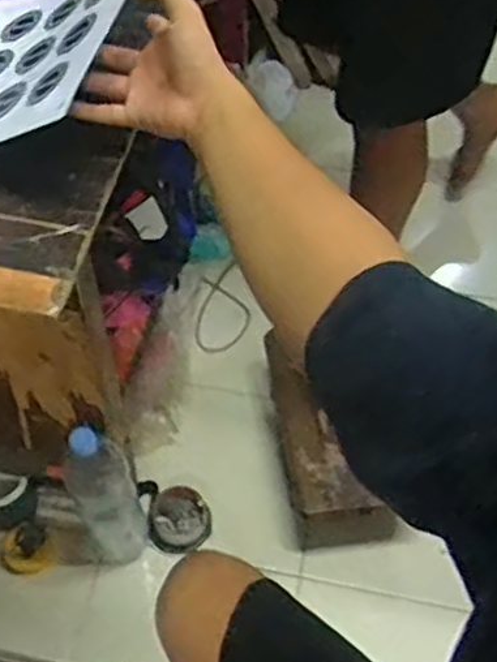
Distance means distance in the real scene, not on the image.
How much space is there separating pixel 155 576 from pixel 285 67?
118.3 cm

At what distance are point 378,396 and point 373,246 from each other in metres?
0.090

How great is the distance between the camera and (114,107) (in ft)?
2.096

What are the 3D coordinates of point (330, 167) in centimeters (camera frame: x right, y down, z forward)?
(19.5, -39.1, 198.1)

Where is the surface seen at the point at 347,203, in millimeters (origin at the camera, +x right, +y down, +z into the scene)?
(60, -77, 505)

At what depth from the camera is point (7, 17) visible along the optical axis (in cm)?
75.8

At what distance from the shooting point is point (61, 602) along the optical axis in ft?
4.120

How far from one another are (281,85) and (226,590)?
4.701ft

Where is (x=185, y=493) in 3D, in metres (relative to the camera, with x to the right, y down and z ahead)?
(-0.101, 0.259, 1.327)

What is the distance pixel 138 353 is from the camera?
1404 mm

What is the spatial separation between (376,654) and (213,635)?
2.049ft

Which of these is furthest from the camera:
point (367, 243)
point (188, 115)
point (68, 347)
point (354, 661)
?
point (68, 347)

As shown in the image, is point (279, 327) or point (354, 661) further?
point (354, 661)

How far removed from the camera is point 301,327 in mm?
512

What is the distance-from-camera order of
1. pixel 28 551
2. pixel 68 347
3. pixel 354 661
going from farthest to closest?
pixel 28 551 > pixel 68 347 > pixel 354 661

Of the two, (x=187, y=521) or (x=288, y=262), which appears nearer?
(x=288, y=262)

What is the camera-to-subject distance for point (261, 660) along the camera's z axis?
0.669 metres

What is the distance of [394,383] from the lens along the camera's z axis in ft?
1.458

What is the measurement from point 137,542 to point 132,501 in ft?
0.367

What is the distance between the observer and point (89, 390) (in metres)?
1.028

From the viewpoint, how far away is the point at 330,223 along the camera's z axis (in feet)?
1.636

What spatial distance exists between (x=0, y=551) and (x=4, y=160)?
29.07 inches

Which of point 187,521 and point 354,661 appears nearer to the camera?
point 354,661
